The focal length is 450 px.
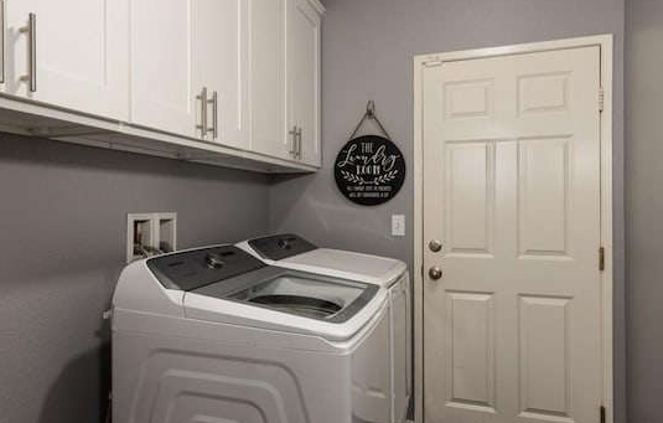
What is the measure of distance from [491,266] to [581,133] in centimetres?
75

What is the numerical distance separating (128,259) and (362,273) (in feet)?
2.78

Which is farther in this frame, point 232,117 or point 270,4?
point 270,4

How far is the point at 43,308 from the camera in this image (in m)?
1.23

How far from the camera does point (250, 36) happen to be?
174 cm

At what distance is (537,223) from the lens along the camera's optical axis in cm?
222

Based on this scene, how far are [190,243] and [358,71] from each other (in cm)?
134

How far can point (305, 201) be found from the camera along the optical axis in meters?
2.59

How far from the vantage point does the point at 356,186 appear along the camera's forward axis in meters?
2.48

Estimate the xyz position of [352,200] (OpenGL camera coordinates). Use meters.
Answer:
(0.11, 0.06, -2.49)

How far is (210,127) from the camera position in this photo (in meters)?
1.45

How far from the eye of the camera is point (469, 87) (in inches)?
91.0

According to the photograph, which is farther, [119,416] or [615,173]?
[615,173]

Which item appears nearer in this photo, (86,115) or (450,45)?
(86,115)

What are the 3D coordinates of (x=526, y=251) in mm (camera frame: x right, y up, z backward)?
(948, -194, -2235)

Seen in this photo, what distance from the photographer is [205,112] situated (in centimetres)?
142

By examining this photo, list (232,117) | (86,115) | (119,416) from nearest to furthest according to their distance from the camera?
(86,115) < (119,416) < (232,117)

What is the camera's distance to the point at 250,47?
1.74m

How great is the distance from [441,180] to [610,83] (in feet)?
2.80

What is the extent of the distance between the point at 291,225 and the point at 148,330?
1491 millimetres

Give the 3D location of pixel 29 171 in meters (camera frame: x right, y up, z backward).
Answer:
(-0.84, 0.11, -1.18)

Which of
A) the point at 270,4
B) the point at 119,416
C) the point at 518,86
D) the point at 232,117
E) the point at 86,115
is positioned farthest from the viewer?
the point at 518,86

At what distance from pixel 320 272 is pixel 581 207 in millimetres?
1341
